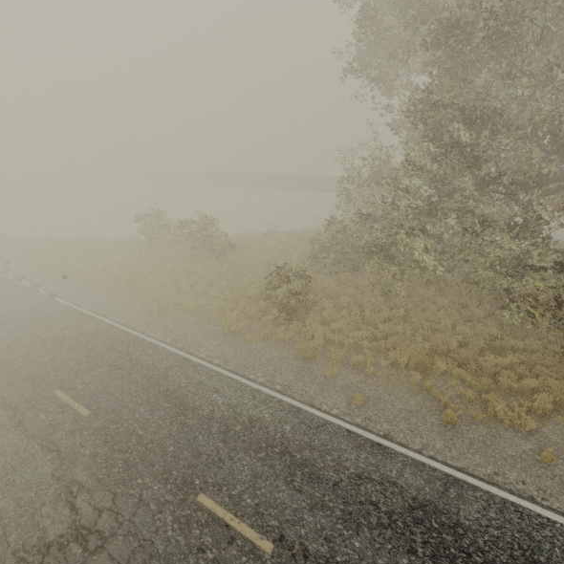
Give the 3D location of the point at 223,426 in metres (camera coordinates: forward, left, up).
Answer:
(9.53, 1.80, -4.46)

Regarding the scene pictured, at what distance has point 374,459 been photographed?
8.24 meters

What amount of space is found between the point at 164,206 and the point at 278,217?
1731 centimetres

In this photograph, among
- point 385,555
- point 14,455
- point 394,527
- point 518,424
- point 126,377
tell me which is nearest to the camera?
point 385,555

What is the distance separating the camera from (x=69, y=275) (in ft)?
68.4

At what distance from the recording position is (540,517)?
6.77 m

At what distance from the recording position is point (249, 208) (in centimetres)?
3384

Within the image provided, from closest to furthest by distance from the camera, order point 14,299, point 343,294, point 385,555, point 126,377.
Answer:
1. point 385,555
2. point 126,377
3. point 343,294
4. point 14,299

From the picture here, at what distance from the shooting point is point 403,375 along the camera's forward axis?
10.9 metres

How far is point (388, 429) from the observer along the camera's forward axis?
9.14 m

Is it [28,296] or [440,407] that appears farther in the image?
[28,296]

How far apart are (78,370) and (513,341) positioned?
55.9 feet

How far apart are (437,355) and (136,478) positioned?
10852 millimetres

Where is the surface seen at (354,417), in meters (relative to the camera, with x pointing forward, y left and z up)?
(9.62, -2.29, -4.25)

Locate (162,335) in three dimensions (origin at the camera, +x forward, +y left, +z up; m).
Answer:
(14.35, 5.49, -2.44)

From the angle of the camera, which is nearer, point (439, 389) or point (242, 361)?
point (439, 389)

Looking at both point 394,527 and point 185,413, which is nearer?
point 394,527

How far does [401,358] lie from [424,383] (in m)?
1.28

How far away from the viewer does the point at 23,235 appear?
32.1m

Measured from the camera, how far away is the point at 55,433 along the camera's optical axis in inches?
391

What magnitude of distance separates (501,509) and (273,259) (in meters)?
15.3
